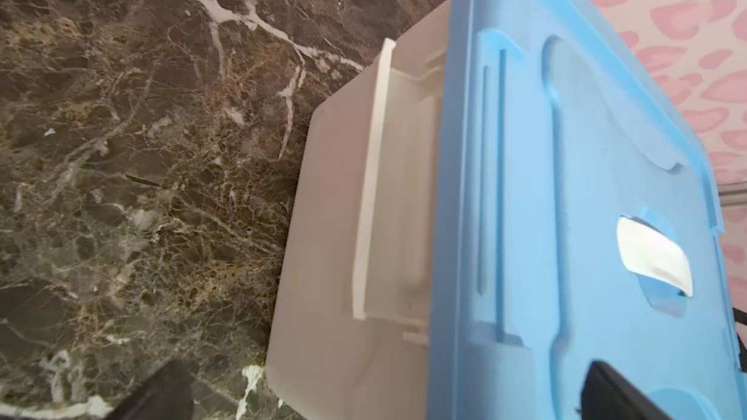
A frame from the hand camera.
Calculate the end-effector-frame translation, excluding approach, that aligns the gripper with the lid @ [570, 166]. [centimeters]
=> right: 8.4 centimeters / up: 0.3 centimeters
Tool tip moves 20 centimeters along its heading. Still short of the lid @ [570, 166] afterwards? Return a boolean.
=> false
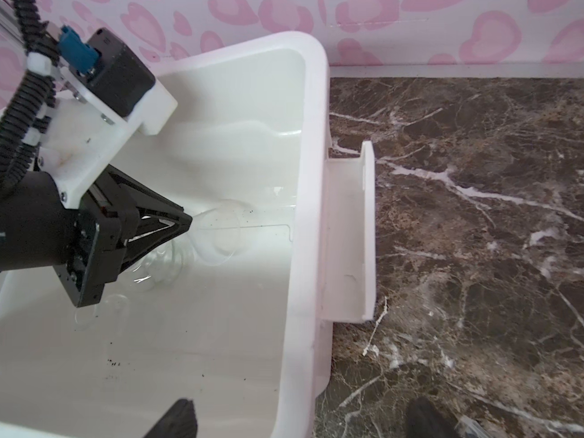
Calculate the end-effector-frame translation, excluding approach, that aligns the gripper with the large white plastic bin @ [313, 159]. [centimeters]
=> right: 1.0 centimeters / up: 5.4 centimeters
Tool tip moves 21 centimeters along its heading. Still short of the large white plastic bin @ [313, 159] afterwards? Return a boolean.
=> false
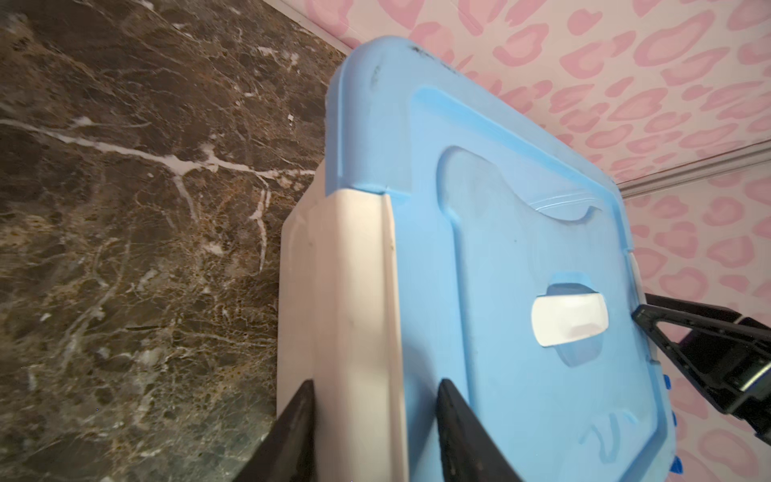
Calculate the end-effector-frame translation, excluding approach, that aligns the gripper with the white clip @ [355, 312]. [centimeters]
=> left: 0.5 centimeters / up: 3.6 centimeters
